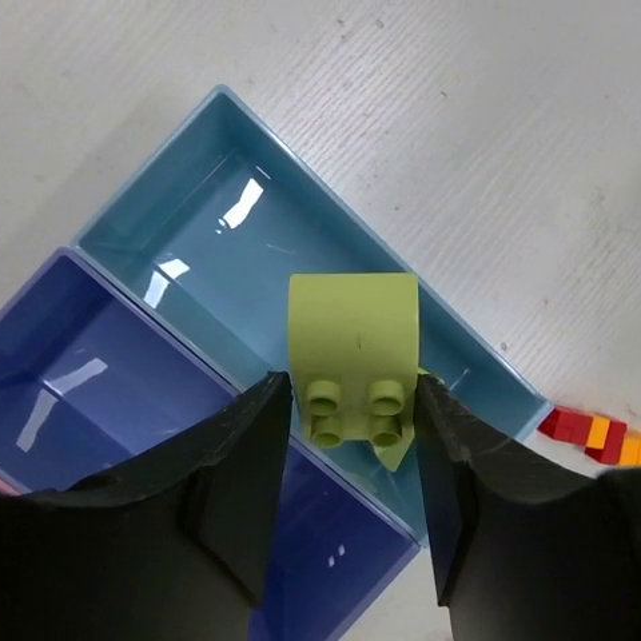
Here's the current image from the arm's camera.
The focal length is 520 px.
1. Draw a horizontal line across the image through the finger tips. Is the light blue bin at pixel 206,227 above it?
yes
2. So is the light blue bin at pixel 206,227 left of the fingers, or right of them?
left
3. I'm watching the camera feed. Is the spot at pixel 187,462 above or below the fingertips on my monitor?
below
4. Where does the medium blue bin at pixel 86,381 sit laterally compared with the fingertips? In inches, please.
left by 4.9
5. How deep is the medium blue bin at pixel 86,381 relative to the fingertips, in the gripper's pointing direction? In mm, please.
50
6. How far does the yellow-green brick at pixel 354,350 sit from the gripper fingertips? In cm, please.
2.5
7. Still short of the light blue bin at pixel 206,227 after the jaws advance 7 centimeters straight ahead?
yes
